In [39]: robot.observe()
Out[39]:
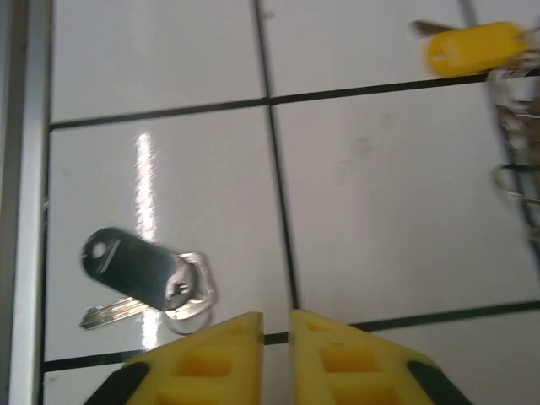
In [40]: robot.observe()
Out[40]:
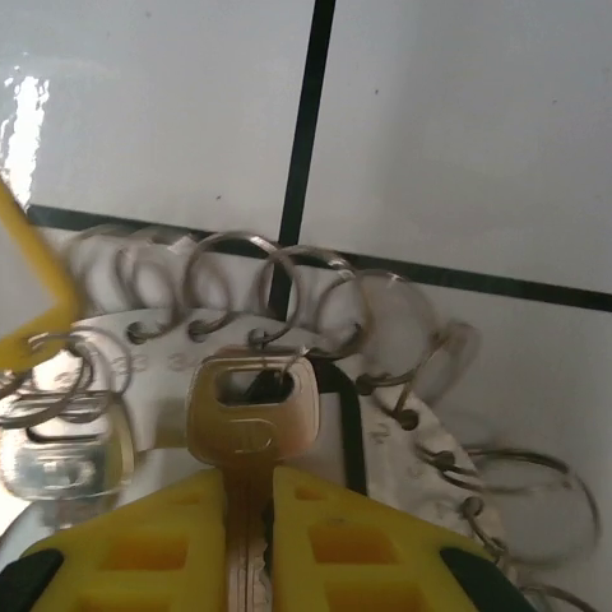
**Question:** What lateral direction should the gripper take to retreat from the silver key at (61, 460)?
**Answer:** right

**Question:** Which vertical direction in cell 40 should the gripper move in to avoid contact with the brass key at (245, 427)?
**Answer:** down

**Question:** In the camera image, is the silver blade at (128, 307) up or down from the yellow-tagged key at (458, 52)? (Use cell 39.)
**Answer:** down

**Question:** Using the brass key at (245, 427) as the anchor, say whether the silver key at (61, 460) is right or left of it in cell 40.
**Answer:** left

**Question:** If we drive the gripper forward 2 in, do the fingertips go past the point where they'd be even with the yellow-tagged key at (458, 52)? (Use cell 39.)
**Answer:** no

